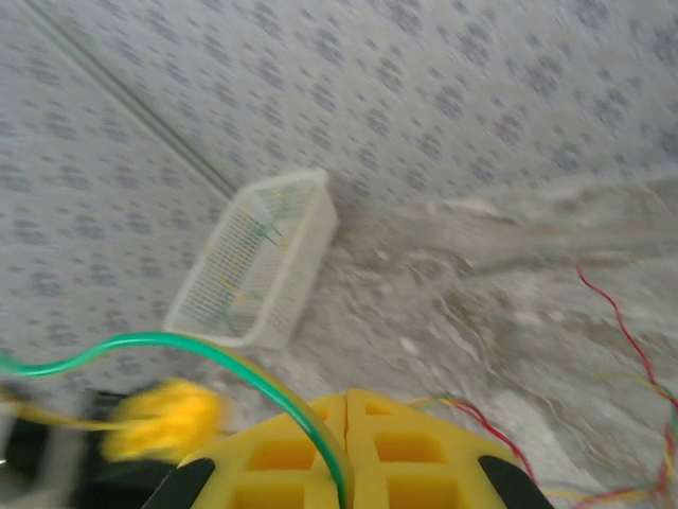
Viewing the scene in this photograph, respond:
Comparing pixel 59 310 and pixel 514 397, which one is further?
pixel 59 310

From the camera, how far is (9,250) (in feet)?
2.074

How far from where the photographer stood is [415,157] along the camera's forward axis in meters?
0.652

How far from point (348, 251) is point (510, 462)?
68.2cm

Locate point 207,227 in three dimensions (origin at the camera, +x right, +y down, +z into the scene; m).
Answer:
(-0.289, -0.060, 0.897)

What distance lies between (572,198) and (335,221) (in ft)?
1.298

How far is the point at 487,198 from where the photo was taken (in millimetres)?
629

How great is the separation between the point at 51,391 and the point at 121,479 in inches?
22.71

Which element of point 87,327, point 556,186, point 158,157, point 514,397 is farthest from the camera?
point 158,157

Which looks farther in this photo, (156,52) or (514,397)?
(156,52)

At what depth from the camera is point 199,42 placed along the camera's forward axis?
60.8 centimetres

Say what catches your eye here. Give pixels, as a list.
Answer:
- green cable (180, 341)

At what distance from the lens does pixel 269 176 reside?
0.851 metres

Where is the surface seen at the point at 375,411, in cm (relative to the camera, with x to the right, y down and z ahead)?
(0.7, 3.1, 8.2)

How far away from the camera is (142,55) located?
0.677 metres

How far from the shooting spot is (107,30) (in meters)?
0.653

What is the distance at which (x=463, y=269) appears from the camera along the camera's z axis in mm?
580

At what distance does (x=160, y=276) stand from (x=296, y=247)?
1.081 ft
